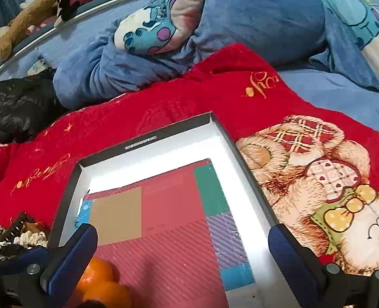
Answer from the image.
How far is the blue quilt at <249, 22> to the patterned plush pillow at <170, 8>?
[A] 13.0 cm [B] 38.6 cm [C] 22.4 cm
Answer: C
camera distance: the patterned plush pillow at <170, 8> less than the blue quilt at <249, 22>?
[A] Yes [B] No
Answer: B
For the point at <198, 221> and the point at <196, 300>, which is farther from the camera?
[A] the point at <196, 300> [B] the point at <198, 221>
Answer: B
